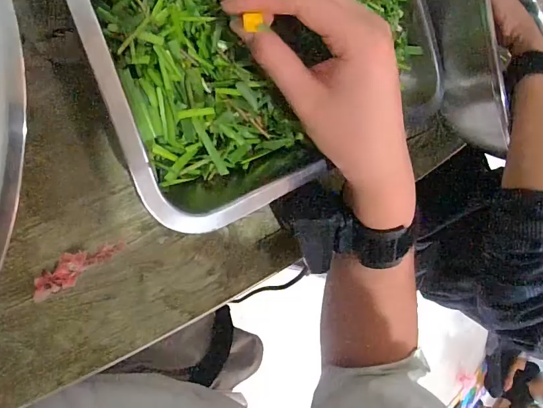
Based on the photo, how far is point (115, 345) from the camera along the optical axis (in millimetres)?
265

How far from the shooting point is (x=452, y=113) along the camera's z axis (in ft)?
1.374

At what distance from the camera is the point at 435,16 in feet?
1.206

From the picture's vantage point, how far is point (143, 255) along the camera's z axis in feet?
0.882

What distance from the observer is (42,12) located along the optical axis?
20.7 centimetres

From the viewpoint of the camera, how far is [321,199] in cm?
29.0

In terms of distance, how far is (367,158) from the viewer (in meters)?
0.248

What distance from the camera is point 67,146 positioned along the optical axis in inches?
8.97
